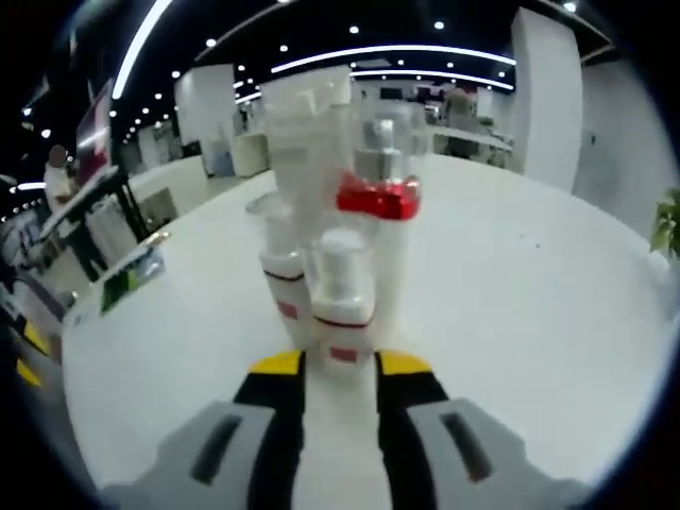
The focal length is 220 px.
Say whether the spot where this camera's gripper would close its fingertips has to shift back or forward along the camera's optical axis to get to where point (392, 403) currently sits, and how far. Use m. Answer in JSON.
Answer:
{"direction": "back", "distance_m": 0.062}

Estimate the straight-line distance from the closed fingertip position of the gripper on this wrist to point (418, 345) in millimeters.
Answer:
65

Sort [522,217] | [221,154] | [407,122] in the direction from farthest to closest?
[221,154], [522,217], [407,122]

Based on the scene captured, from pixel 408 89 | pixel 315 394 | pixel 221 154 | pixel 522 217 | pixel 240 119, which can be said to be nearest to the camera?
pixel 315 394

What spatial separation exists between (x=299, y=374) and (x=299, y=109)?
0.125 metres

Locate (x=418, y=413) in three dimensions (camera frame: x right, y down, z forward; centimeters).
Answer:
(2.6, 5.4, 5.7)

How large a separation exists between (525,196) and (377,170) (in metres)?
0.598

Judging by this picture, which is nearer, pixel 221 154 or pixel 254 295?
pixel 254 295

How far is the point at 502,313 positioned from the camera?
17.1 cm

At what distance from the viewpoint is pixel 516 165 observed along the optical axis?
67.69 inches

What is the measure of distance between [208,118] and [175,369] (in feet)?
15.660

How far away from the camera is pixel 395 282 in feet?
0.359

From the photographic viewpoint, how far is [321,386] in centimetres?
14.0

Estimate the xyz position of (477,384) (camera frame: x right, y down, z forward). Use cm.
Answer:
(10.4, 10.0, 12.4)

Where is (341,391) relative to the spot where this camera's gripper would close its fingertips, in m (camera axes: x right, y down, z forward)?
(-0.011, 0.043, 0.009)

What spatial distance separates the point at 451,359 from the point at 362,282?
120mm

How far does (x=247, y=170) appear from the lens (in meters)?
3.206

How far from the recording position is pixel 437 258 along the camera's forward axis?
0.814ft

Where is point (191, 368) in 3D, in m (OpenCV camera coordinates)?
(-0.132, 0.102, 0.145)

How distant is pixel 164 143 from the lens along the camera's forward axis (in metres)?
3.452

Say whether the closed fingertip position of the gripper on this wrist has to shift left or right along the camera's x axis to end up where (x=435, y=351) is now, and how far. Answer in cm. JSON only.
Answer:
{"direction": "right", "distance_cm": 6.4}

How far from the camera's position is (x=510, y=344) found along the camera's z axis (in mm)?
143

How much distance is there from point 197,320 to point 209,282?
0.201 ft

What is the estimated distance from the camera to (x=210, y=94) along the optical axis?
9.763 ft

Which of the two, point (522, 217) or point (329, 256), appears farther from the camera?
point (522, 217)

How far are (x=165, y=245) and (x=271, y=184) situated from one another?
0.301 meters
